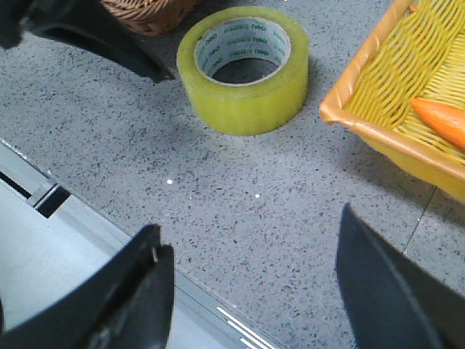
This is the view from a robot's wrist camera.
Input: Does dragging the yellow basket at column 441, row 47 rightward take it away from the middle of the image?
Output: yes
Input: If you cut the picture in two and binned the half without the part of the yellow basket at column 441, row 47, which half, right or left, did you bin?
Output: left
